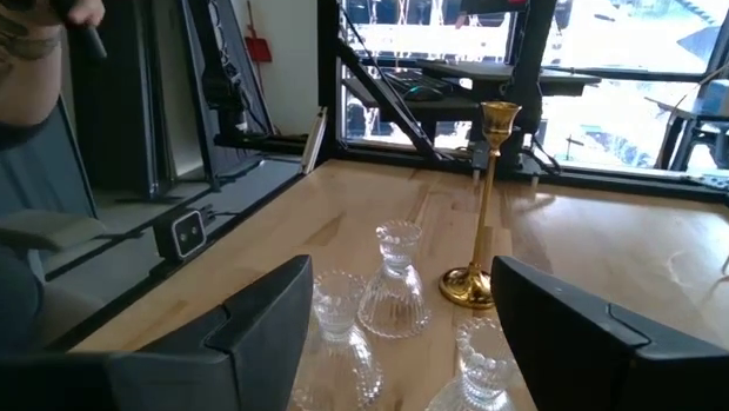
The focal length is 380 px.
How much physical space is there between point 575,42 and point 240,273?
3.516 metres

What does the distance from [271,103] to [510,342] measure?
3889mm

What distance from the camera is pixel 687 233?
1.722ft

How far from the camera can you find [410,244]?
1.045 ft

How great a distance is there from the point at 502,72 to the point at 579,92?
0.268 metres

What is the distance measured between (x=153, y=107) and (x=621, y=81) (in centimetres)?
344.8

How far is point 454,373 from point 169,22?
2973mm

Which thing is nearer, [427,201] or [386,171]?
[427,201]

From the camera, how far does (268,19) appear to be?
11.381 ft

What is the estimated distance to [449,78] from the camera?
130.9cm

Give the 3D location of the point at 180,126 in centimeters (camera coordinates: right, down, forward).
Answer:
(-136.0, -58.2, 283.6)

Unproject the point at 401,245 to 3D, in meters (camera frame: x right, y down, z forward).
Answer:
(0.031, 0.033, 0.315)

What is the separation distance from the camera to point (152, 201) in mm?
2545

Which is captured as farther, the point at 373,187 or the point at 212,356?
the point at 373,187

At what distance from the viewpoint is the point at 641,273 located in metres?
0.428

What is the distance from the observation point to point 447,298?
382 millimetres

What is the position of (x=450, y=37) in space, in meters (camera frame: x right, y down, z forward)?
(0.757, -1.468, 3.300)

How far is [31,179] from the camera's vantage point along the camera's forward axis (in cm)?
177.3

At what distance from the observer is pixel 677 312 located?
1.200ft

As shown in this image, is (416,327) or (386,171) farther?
(386,171)

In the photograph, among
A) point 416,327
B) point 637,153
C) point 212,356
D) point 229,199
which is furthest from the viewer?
point 637,153

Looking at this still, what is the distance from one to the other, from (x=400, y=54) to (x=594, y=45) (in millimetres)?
1598

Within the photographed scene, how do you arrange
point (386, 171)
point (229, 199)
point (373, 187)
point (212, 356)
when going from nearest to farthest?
point (212, 356), point (229, 199), point (373, 187), point (386, 171)
